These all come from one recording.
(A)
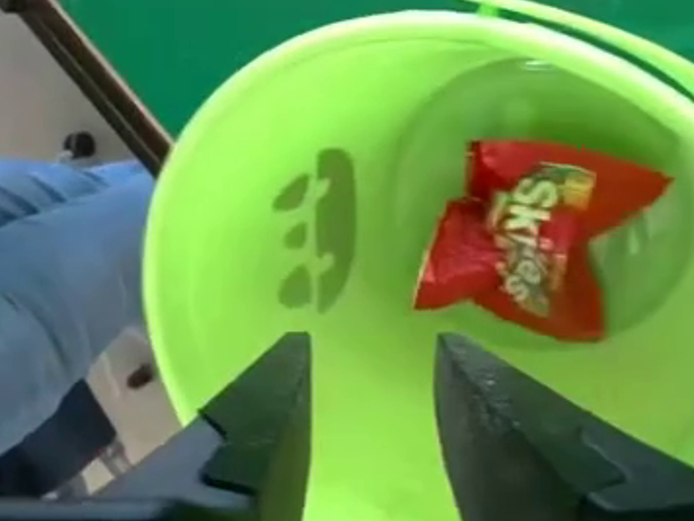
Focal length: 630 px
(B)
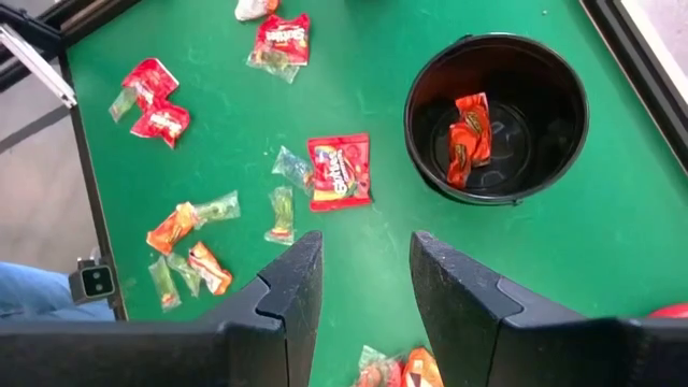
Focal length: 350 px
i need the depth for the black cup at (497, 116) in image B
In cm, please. 39.9 cm.
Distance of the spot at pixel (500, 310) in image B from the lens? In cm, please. 6.2 cm.
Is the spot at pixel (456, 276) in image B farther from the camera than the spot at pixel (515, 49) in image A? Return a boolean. False
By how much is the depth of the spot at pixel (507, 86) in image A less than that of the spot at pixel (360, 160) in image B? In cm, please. 23.0 cm.
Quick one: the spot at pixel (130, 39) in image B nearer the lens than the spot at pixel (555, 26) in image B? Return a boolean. False
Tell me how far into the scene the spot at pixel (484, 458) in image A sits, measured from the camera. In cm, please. 8.3 cm.
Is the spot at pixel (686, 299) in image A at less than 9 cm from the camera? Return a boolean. False
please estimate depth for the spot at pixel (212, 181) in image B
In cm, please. 50.1 cm.
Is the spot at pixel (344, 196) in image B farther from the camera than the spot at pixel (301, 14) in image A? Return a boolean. True
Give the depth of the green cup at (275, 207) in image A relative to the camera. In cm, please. 18.7 cm.
